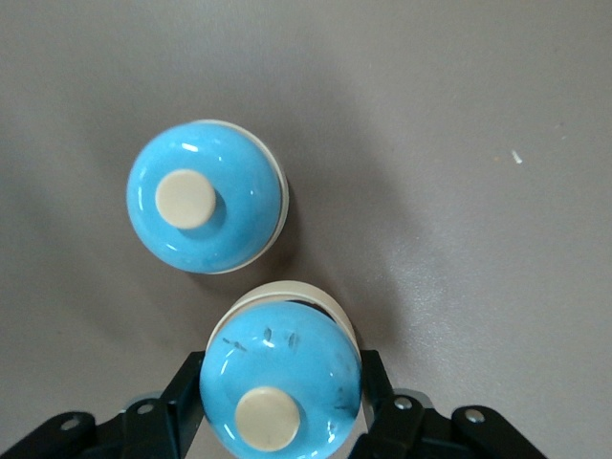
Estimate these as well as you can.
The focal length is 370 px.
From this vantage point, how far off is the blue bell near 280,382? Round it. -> Around 11 centimetres
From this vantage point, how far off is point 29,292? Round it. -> Around 17 centimetres
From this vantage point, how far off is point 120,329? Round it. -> Around 17 centimetres
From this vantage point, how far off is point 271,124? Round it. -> Around 16 centimetres
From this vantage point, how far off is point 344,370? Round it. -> Around 12 centimetres
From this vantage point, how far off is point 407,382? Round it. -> Around 16 centimetres
